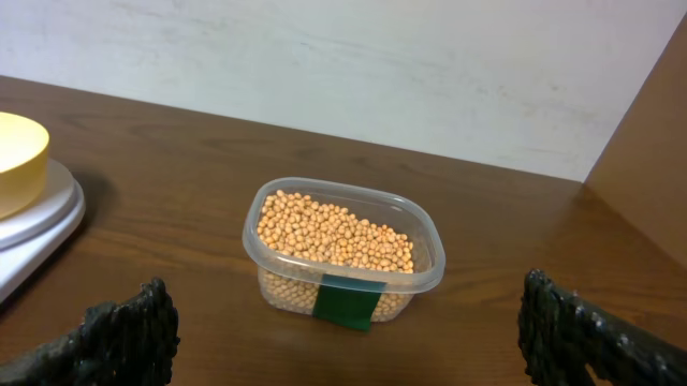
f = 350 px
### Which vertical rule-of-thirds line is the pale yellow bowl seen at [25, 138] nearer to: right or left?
left

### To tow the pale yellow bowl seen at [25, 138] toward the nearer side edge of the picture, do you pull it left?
yes

